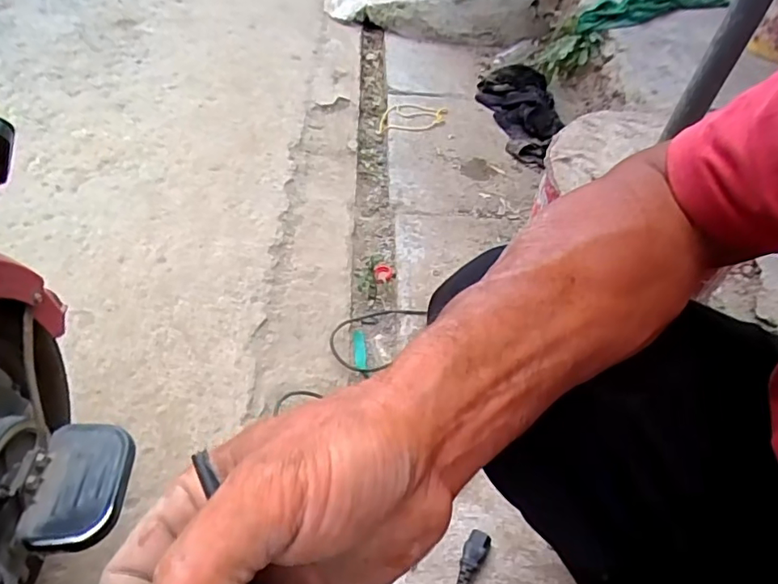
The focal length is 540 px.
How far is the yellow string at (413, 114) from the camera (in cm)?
147.8
